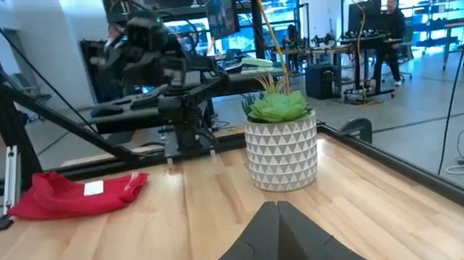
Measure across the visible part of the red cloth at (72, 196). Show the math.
Actual size ≈ 22.4 cm
Opposite edges: (23, 196), (136, 196)
Size in pixels = 136 − 23 = 113 px
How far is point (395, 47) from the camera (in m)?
4.166
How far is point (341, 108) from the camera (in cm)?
429.5
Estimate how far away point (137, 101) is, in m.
1.116
